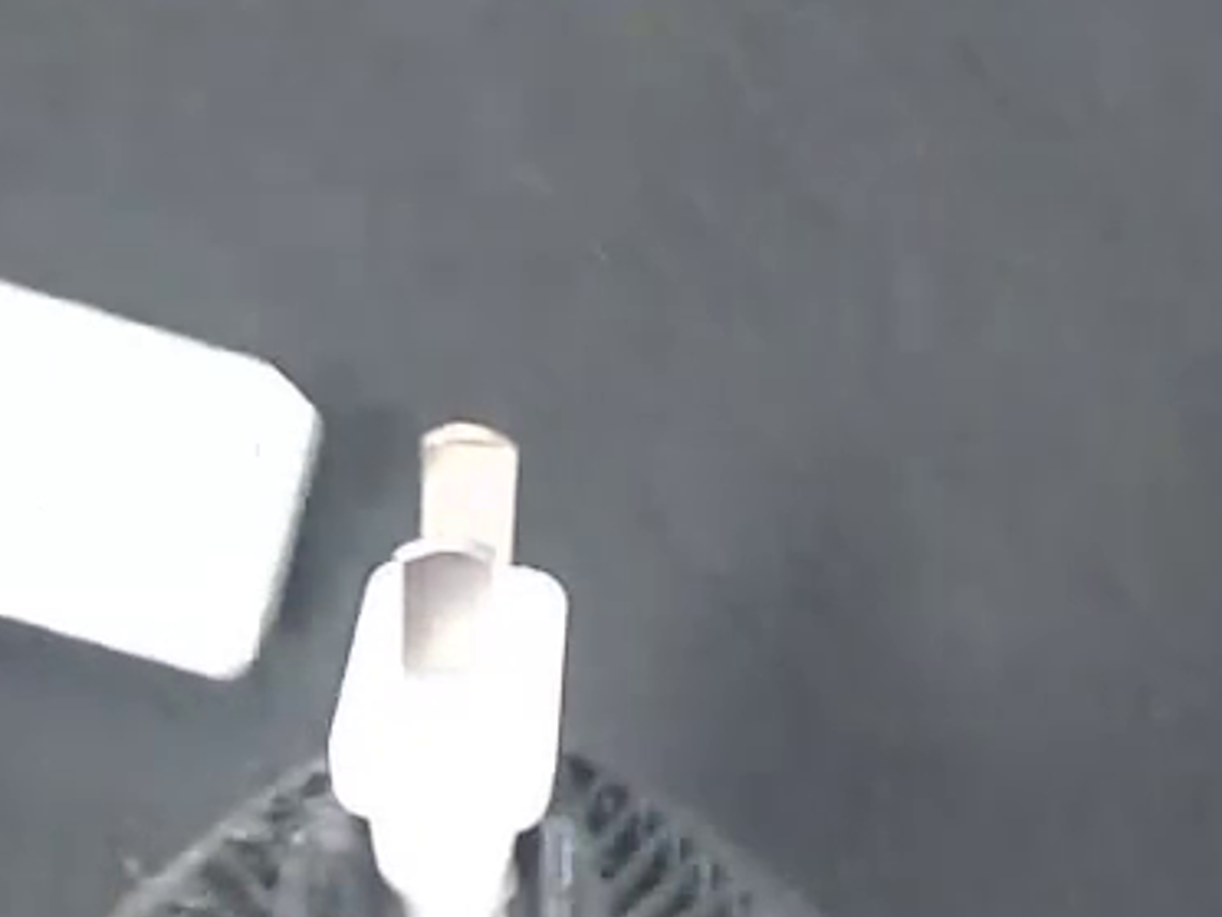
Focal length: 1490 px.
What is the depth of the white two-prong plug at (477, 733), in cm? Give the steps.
Real size ~ 1.8 cm
Opposite edges: (341, 699), (558, 753)
Size in pixels = sqrt((558 - 341)**2 + (753 - 699)**2) = 224 px
Distance = focal length * real size / size in pixels = 1490 * 1.8 / 224 = 12.0 cm
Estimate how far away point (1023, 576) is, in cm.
18.4
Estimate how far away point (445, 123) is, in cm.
17.2
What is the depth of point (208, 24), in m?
0.17
